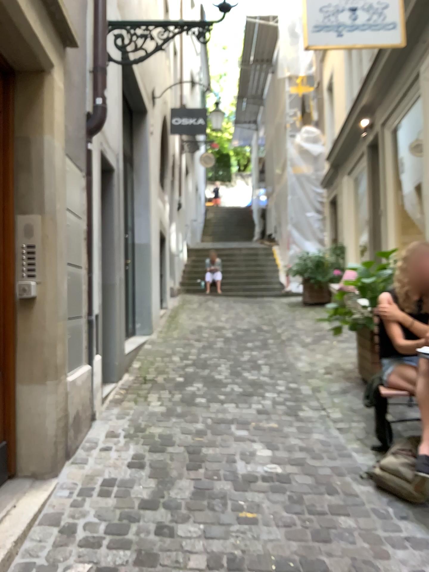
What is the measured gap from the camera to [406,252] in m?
2.70

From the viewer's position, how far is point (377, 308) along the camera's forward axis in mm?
2883

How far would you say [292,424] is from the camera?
132 inches

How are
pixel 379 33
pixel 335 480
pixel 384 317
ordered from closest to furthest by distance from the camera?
pixel 335 480 < pixel 384 317 < pixel 379 33

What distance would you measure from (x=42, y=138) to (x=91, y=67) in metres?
1.09

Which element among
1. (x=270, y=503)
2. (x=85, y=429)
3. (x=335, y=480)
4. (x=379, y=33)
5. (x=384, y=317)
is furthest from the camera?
(x=379, y=33)

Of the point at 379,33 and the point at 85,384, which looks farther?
the point at 379,33

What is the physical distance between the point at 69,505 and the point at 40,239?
131cm

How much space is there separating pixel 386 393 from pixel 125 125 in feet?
11.7

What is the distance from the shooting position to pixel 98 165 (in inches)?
139

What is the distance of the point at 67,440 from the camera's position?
8.79 ft

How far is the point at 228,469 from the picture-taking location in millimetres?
2635

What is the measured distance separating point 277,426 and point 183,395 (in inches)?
37.2

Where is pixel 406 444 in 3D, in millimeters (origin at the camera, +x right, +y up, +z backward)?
(1033, -866, -2600)

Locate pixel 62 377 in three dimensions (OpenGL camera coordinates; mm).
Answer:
(-822, -502, -2588)

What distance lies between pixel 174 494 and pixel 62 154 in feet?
6.12

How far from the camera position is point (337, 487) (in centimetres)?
250

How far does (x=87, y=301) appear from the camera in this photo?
3268 mm

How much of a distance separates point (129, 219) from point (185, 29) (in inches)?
71.9

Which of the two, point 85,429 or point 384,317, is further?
point 85,429

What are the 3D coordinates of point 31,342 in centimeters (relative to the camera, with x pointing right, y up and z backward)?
(-95, -30, -248)

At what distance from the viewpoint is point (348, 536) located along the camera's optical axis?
81.9 inches

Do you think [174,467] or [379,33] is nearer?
[174,467]
